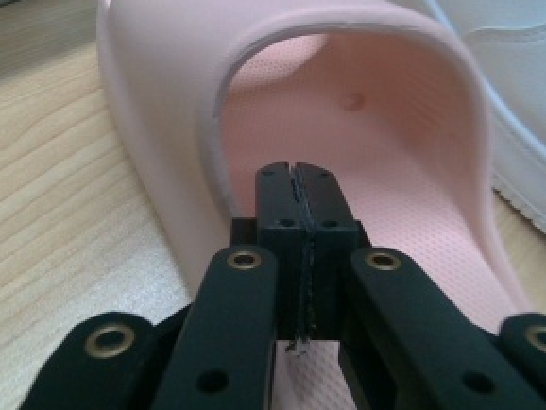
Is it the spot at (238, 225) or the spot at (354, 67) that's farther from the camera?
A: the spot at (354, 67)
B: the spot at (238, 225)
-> A
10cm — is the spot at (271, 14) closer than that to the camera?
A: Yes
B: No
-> A
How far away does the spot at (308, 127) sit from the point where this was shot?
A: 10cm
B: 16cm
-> B
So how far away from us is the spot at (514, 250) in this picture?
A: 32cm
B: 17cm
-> B
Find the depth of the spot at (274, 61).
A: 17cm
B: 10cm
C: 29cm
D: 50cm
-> A
